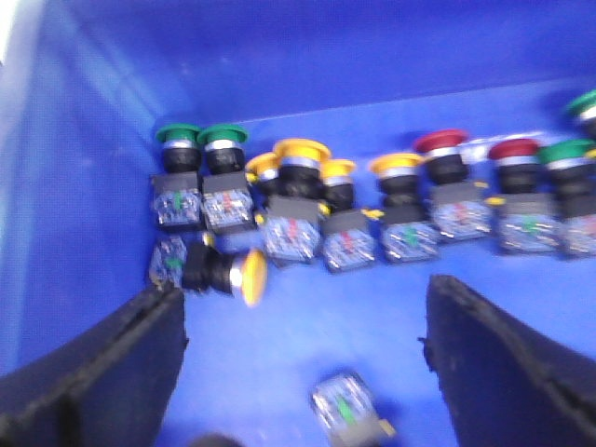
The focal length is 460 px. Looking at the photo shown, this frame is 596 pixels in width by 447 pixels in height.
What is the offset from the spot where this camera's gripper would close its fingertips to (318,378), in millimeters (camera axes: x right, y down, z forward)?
(13, 84, 192)

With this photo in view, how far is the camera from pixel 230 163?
0.330 meters

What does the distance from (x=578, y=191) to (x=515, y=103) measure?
8.8 cm

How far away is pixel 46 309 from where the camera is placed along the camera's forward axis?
0.210 meters

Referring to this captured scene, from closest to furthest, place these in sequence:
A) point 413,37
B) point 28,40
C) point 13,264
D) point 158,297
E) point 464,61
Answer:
1. point 158,297
2. point 13,264
3. point 28,40
4. point 413,37
5. point 464,61

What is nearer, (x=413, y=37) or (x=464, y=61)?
(x=413, y=37)

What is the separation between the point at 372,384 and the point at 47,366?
26.4 cm

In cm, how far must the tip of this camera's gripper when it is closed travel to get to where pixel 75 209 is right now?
17.3

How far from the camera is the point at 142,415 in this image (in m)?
0.092

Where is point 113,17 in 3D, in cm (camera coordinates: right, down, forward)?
(-10.3, -10.3, 25.6)

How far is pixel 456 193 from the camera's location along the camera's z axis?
311mm

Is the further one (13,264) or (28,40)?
(28,40)

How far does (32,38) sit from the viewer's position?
0.224 metres

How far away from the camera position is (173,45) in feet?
0.921

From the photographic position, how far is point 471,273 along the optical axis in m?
0.319

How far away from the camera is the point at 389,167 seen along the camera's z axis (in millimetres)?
320

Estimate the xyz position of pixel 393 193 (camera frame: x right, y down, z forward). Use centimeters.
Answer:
(6.5, -0.8, 31.7)

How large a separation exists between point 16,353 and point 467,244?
273mm

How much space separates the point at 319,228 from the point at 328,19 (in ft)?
0.417

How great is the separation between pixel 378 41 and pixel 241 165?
4.94 inches

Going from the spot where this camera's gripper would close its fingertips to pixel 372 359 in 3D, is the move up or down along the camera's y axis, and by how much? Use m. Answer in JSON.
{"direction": "down", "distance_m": 0.071}

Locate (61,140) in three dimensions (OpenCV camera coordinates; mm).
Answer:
(-121, -33, 236)

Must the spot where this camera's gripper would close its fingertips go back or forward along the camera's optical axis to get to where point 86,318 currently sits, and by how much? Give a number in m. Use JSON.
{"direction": "forward", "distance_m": 0.123}

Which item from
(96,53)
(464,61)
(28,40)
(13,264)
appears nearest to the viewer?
(13,264)

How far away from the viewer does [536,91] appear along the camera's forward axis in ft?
1.169
